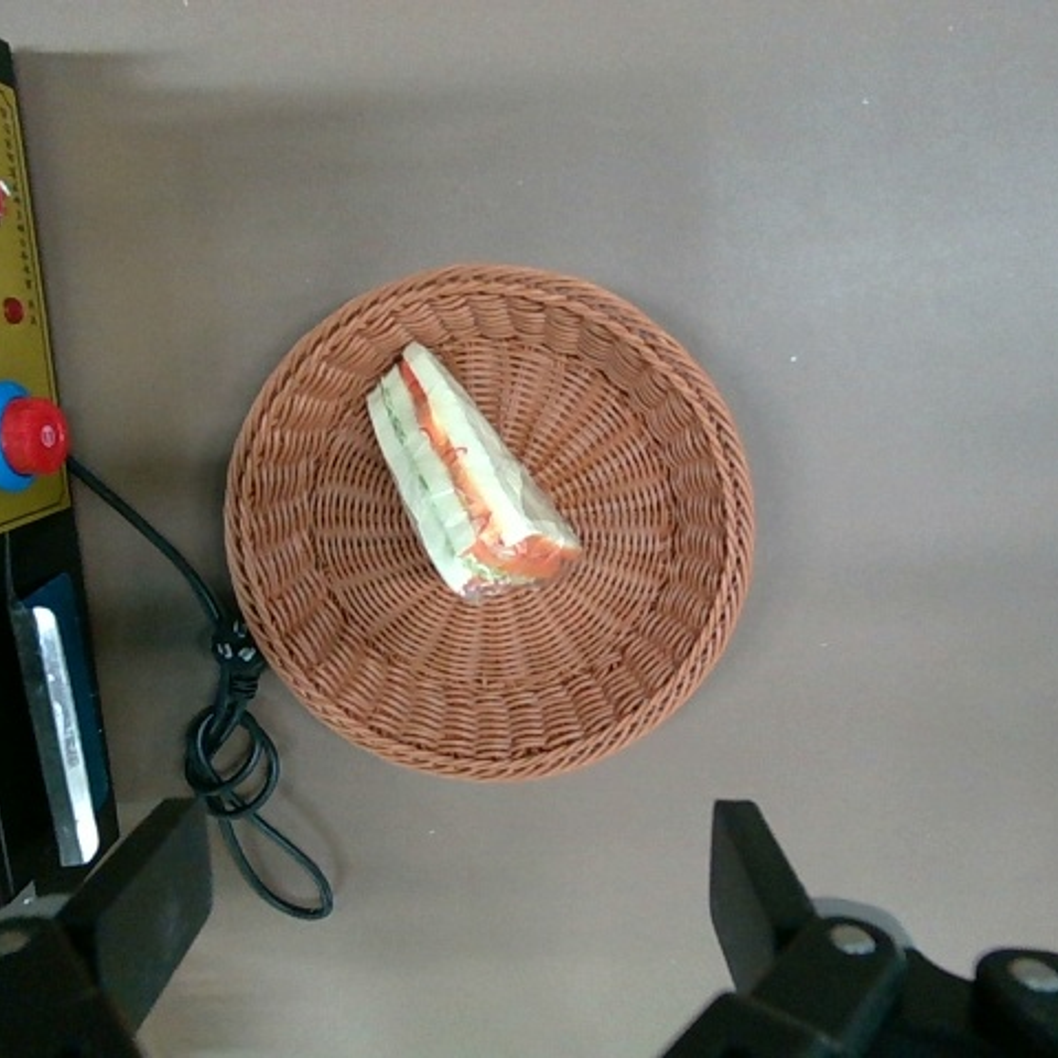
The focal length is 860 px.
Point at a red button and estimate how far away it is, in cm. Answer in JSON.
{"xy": [25, 437], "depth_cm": 43.5}
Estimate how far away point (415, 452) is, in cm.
44.0
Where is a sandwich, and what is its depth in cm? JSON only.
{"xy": [461, 477], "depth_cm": 41.6}
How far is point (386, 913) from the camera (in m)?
0.592
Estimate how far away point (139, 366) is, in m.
0.504
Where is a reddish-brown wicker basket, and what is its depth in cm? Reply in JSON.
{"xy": [635, 640], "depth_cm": 51.5}
